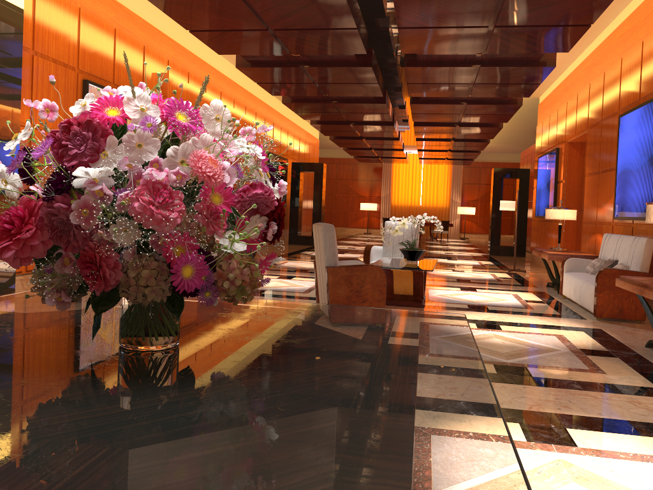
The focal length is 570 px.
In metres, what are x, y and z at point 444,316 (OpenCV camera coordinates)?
(0.40, 0.32, 1.93)

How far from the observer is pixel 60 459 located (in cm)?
75

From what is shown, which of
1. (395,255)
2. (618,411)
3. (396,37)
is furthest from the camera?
(396,37)

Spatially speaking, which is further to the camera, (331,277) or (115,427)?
(331,277)

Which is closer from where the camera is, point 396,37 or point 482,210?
point 396,37

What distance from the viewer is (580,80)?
10.3m

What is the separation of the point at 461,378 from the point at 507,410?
7.39ft

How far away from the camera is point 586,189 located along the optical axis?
9.50 m

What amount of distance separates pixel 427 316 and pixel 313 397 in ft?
3.10

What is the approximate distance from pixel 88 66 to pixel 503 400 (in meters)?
6.30

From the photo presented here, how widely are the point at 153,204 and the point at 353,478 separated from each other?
64cm

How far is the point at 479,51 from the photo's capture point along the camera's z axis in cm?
753

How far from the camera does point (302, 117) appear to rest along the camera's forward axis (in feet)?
44.2

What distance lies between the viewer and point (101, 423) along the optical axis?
88cm

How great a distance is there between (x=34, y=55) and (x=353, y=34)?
144 inches

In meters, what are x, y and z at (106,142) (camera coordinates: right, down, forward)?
(-0.44, -0.16, 1.14)

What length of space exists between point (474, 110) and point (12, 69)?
8.63m

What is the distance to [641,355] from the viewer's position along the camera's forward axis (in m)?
4.70

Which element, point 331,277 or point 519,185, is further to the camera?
point 519,185

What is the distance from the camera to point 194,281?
1.16 metres

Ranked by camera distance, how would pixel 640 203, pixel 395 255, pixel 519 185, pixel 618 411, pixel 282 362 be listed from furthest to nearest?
pixel 519 185 → pixel 395 255 → pixel 640 203 → pixel 618 411 → pixel 282 362

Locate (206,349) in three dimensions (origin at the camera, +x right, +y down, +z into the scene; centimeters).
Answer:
(-29, 30, 135)

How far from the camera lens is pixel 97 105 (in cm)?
114
